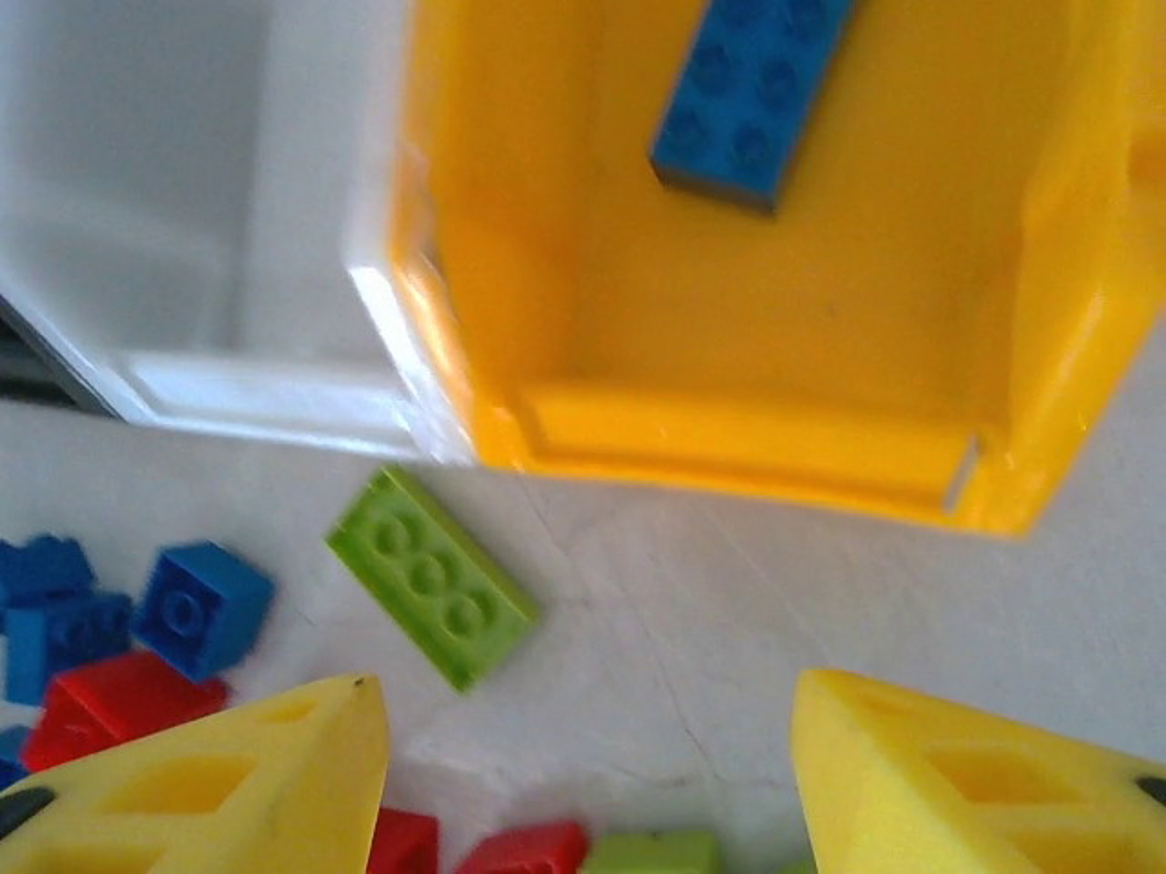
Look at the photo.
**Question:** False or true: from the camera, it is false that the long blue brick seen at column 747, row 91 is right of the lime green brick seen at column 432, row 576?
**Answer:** false

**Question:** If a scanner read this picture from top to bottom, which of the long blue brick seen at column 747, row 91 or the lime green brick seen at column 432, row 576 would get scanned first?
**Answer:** the long blue brick

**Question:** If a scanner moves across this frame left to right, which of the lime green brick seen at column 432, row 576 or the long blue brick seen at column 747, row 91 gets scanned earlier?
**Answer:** the lime green brick

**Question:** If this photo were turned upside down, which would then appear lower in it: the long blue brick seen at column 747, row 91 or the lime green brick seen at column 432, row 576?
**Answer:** the long blue brick

